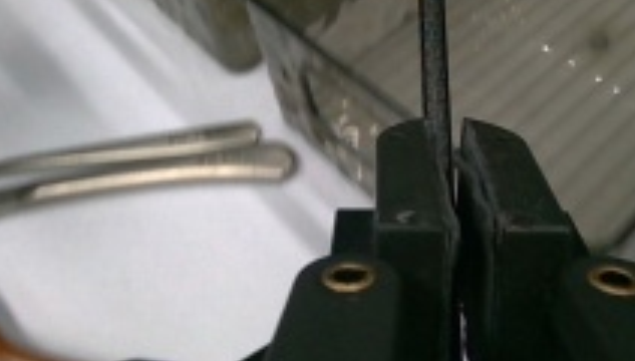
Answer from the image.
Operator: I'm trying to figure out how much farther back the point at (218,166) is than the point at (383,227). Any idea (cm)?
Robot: 19.9
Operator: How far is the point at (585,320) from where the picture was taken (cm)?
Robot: 6.3
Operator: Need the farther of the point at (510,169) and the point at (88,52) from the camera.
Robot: point at (88,52)
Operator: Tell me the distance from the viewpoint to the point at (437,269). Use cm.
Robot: 7.4
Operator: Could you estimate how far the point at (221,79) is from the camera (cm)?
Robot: 30.5
